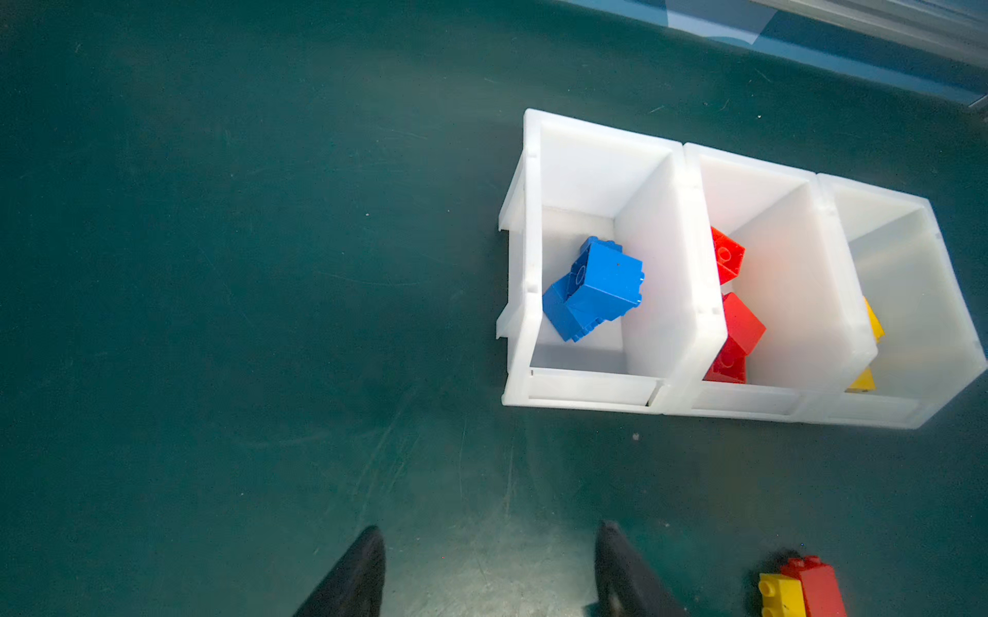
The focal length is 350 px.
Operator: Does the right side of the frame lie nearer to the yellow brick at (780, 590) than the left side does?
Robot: yes
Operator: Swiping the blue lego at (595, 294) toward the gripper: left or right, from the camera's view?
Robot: left
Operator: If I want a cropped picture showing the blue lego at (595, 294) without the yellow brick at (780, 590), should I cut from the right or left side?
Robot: right
